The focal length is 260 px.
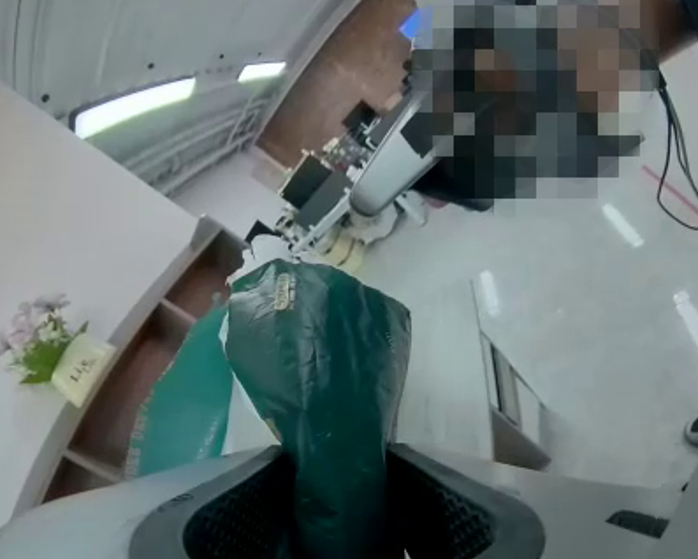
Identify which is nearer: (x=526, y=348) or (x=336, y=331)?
(x=336, y=331)

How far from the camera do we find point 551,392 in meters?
0.933

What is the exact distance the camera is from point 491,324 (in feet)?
4.729

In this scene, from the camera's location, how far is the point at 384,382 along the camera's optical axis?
106 mm

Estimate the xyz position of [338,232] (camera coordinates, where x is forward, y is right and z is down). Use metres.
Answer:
(3.708, -0.141, -0.647)

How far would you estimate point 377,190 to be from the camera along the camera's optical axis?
0.522 feet

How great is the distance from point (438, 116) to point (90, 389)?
546 mm

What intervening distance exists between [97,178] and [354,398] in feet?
3.001

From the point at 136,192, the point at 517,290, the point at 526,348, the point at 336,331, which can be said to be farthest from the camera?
the point at 517,290

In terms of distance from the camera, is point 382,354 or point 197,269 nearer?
point 382,354

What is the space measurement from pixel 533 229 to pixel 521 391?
134.4 cm

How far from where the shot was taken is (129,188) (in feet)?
2.038

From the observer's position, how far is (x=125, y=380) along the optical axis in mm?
409

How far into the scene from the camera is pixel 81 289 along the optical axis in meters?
0.425

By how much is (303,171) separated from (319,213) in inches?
19.87

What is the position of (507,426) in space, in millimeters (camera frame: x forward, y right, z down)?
(564, 407, 352)

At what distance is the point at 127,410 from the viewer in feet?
1.255
